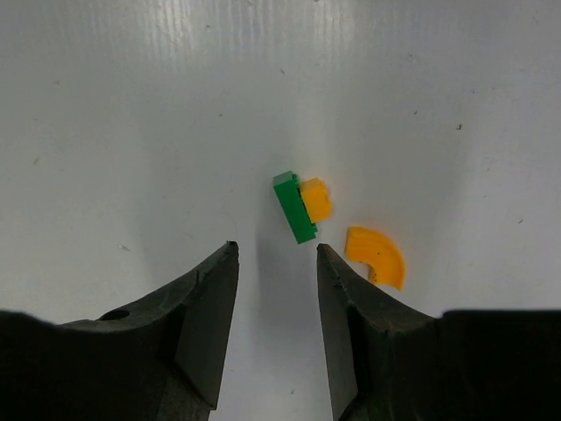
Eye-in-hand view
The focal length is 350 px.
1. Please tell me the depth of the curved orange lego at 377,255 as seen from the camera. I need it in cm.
18.0 centimeters
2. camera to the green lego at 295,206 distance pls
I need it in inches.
6.4 inches
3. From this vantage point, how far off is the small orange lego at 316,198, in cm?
16.2 centimeters
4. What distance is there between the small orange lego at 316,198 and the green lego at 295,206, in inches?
0.4 inches
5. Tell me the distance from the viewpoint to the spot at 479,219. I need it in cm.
17.9 centimeters
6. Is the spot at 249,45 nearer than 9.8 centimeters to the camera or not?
nope
